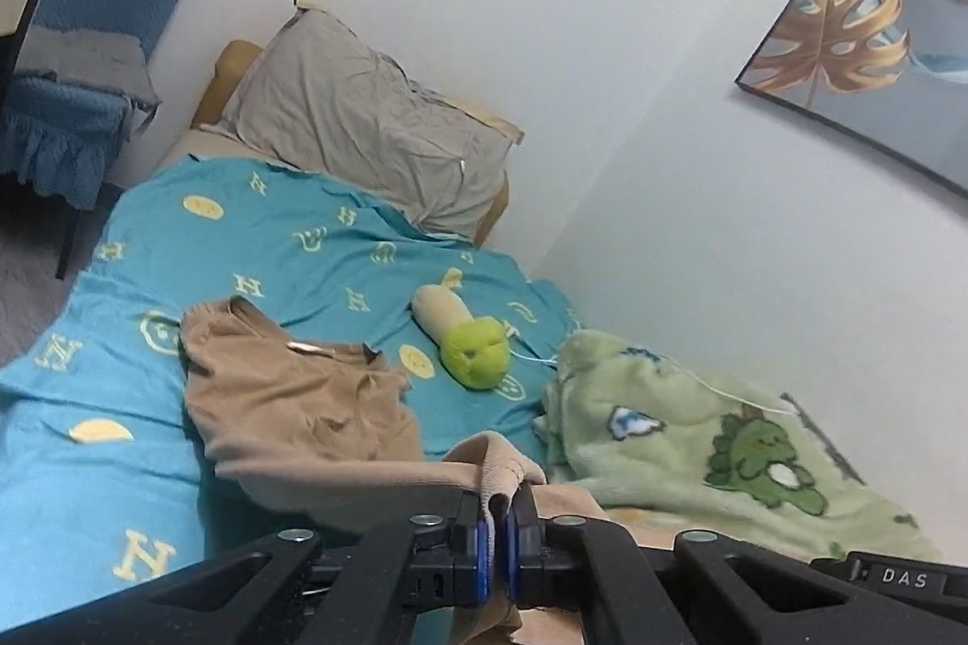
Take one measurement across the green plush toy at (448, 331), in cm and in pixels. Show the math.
Real size: about 20.1 cm
Opposite edges: (411, 307), (507, 370)
Size in the image = sqrt((507 - 411)^2 + (370 - 307)^2) = 115 px
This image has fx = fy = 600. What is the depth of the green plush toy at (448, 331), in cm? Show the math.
Depth = focal length * real size / size in the image = 600 * 20.1 / 115 = 104.9 cm
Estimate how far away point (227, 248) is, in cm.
84.0
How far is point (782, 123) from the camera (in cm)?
128.7
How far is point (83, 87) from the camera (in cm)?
91.3
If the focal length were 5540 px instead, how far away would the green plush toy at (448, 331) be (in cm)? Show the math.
Depth = focal length * real size / size in the image = 5540 * 20.1 / 115 = 968.3 cm
